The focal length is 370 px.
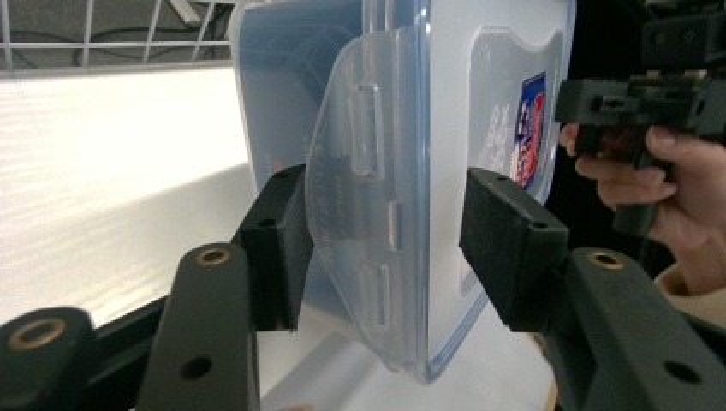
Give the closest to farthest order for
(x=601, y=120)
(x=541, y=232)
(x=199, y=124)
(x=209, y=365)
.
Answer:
1. (x=209, y=365)
2. (x=541, y=232)
3. (x=601, y=120)
4. (x=199, y=124)

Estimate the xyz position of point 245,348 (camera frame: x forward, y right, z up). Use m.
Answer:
(0.053, -0.017, -0.021)

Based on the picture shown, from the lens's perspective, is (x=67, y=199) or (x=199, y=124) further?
(x=199, y=124)

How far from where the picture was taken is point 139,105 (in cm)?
37.9

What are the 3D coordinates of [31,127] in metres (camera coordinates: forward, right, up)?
(0.316, -0.284, 0.067)

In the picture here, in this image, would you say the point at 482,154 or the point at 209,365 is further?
the point at 482,154

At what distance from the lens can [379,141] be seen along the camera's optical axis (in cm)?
10.1

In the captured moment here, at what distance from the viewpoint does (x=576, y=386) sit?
0.065 meters

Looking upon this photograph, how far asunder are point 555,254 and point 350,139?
0.194 feet

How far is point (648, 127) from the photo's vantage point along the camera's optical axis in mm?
226

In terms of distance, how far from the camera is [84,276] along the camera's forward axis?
0.280 meters

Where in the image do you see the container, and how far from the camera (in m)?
[403, 129], 0.098 m

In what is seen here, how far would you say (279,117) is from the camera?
0.135m

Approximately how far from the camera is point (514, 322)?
87 mm

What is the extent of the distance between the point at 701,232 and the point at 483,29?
256mm

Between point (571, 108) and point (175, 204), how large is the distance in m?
0.333

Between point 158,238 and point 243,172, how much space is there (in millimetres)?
124

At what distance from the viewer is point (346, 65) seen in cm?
9.8
